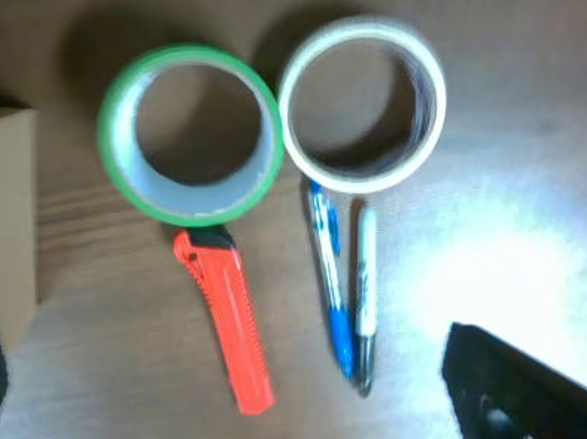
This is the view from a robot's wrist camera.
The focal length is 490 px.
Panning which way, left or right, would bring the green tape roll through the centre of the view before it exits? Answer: Left.
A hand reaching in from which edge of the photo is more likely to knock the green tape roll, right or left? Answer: Left.
